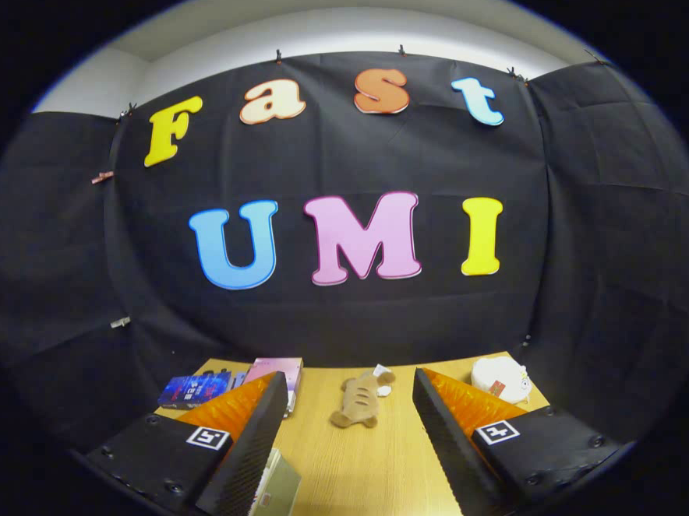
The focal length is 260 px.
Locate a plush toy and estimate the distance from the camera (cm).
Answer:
(361,400), 54.5 cm

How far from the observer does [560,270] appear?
0.755 m

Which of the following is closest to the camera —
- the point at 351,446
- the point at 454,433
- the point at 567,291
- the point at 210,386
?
the point at 454,433

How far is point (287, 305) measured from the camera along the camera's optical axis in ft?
2.769

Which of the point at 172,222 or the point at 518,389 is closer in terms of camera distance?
the point at 518,389

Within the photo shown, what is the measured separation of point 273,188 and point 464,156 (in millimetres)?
653

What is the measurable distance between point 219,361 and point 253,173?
847 mm

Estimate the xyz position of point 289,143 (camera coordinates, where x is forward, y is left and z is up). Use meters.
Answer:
(0.751, 0.181, 0.433)

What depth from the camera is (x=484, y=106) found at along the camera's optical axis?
70.0cm

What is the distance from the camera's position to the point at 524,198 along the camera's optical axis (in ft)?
2.498

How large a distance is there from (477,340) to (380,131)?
939mm

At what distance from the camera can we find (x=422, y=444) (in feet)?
1.339

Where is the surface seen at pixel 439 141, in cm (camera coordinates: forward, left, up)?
(74.3, -31.5, 46.0)

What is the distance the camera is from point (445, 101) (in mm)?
709

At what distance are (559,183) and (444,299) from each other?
724 mm

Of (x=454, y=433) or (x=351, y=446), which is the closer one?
(x=454, y=433)

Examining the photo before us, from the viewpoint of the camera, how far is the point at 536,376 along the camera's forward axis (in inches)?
32.38

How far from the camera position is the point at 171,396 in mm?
551
